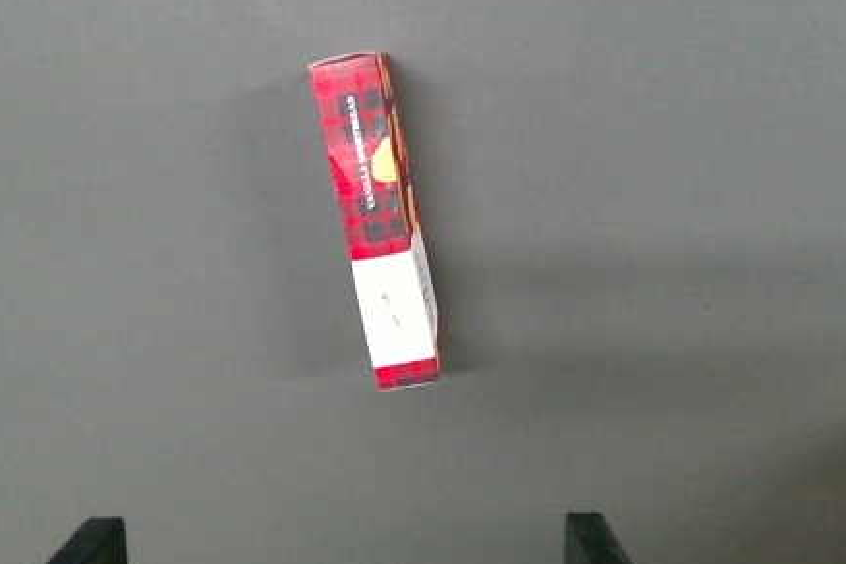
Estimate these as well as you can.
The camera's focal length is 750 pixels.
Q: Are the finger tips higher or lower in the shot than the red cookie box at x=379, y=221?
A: In the shot, the finger tips appear lower than the red cookie box at x=379, y=221.
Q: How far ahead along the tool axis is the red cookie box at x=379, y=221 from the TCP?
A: Projected onto the approach axis, the distance from the fingertips to the red cookie box comes to 31.5cm.
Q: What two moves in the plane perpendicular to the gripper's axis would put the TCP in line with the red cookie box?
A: To aim the arm at the red cookie box, jog it 0.4cm right and 3.7cm up.
